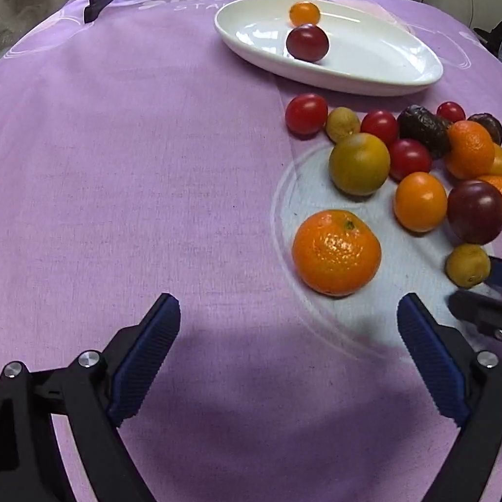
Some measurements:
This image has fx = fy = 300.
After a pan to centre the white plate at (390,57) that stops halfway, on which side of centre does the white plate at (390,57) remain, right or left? right
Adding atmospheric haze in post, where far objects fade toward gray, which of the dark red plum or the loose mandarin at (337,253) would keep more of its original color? the loose mandarin
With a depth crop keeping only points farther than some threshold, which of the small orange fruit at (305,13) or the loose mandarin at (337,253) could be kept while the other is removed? the small orange fruit
